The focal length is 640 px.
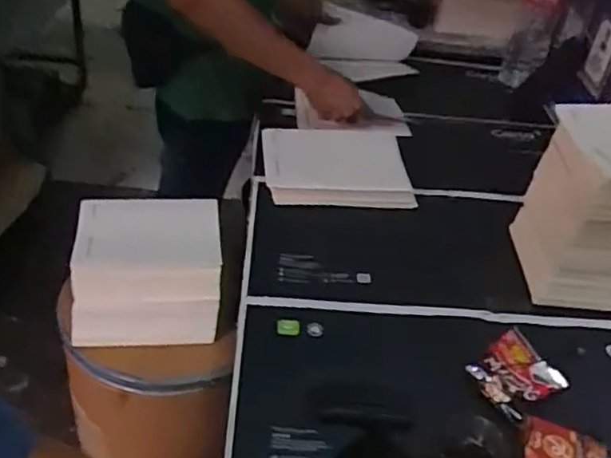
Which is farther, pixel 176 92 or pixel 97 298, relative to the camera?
pixel 176 92

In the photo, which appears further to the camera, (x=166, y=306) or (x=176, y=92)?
(x=176, y=92)

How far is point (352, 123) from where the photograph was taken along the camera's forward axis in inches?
47.53

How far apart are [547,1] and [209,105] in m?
0.760

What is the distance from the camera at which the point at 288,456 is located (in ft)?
2.127

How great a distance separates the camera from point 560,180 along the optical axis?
934mm

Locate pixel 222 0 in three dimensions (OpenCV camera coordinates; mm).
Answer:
(-146, -403, 1123)

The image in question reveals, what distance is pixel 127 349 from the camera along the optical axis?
1.047 m

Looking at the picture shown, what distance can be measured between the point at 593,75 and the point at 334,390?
0.994m

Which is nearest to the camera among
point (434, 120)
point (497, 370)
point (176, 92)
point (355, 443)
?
point (355, 443)

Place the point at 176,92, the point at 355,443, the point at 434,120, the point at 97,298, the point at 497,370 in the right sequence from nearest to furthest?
the point at 355,443
the point at 497,370
the point at 97,298
the point at 434,120
the point at 176,92

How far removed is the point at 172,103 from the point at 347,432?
1.035 m

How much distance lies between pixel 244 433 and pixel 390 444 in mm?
153

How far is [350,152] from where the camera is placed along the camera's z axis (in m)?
1.122

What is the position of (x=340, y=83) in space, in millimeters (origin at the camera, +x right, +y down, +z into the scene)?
(65, -271, 1184)

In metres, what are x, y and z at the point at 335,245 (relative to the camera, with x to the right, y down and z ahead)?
(0.052, 0.029, 1.113)

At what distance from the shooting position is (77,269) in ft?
3.444

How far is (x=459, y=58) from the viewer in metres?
1.595

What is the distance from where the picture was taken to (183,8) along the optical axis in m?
1.195

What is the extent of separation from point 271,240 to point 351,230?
173 millimetres

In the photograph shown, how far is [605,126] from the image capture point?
32.99 inches

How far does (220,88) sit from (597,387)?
955 mm

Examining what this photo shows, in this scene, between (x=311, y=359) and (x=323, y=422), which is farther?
(x=311, y=359)
